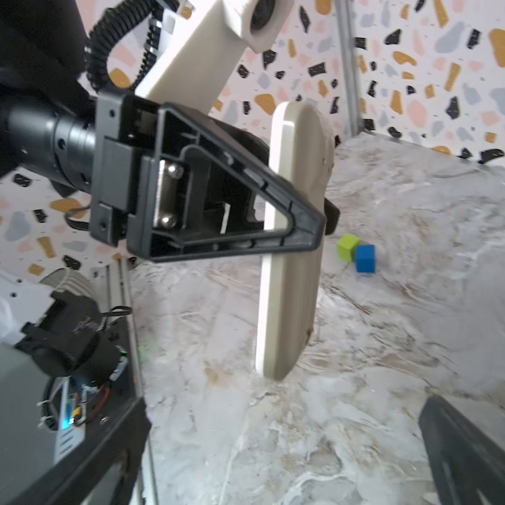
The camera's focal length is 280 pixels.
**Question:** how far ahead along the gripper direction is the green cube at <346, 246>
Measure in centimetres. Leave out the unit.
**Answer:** 36.1

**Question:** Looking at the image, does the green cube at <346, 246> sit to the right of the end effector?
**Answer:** yes

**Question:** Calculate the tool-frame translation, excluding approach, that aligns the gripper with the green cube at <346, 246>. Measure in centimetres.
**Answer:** right 10.7, then down 12.1

